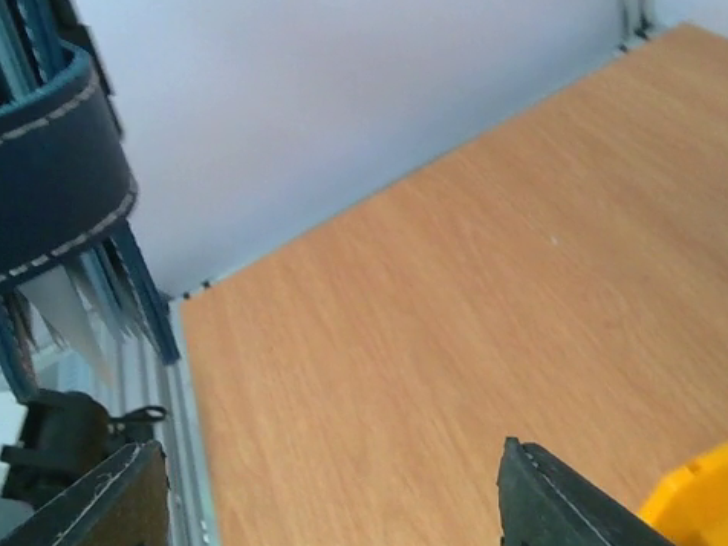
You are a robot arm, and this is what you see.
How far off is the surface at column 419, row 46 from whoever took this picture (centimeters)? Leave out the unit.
70.5
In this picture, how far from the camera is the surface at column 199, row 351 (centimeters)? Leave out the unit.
66.2
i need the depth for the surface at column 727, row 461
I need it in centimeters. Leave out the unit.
33.9
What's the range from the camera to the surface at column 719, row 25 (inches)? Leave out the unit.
26.8
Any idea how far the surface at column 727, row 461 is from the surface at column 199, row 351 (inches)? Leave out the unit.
19.7
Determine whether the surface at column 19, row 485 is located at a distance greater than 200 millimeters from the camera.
yes
